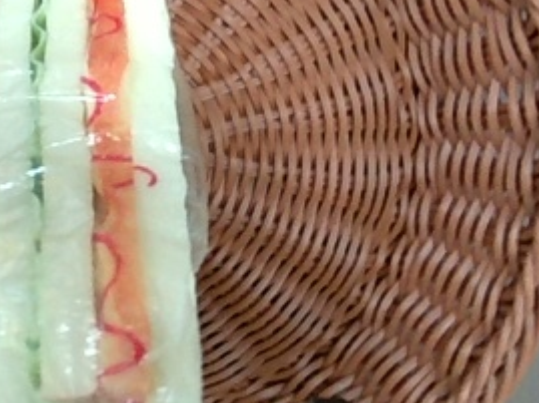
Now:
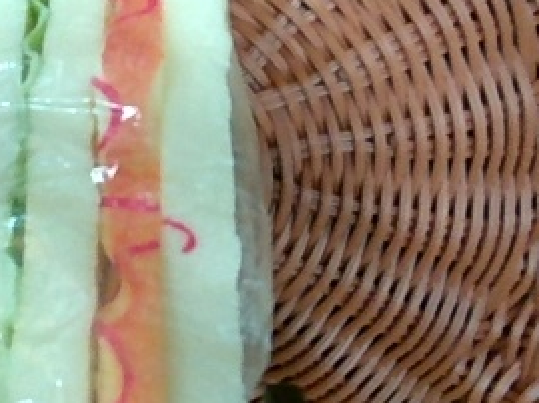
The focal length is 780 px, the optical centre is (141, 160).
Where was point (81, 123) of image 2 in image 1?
[75, 106]
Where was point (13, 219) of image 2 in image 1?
[33, 170]
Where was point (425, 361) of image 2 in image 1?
[330, 286]
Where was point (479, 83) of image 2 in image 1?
[354, 75]
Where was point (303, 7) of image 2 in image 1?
[224, 24]
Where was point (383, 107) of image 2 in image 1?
[286, 95]
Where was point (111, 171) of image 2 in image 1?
[98, 137]
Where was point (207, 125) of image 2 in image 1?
[160, 104]
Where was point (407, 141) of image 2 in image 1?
[304, 119]
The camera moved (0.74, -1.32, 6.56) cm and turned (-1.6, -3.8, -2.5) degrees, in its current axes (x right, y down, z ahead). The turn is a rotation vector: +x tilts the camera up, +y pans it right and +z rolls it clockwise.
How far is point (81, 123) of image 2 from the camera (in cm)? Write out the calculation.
In image 1: (75, 106)
Lens distortion: small
Without the rotation = (75, 106) rotated by (1.6, 3.8, 2.5) degrees = (130, 83)
Shift in x = 130 − 81 = 49 px
Pixels from centre = 130 − 141 = -11 px
Depth = (focal length × move right − pixels from centre × move ahead) ÷ shift = (780 × 0.74 − (-11) × 6.56) ÷ 49 = (577.2 − (-72.16)) ÷ 49 = 649.36 ÷ 49 = 13.3 cm
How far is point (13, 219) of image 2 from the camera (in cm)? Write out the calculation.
In image 1: (33, 170)
Lens distortion: small
Without the rotation = (33, 170) rotated by (1.6, 3.8, 2.5) degrees = (85, 145)
Shift in y = 145 − 219 = -74 px
Pixels from centre = 145 − 160 = -15 px
Depth = (focal length × move down − pixels from centre × move ahead) ÷ shift = (780 × (-1.32) − (-15) × 6.56) ÷ (-74) = (-1029.6 − (-98.4)) ÷ (-74) = -931.2 ÷ (-74) = 12.6 cm
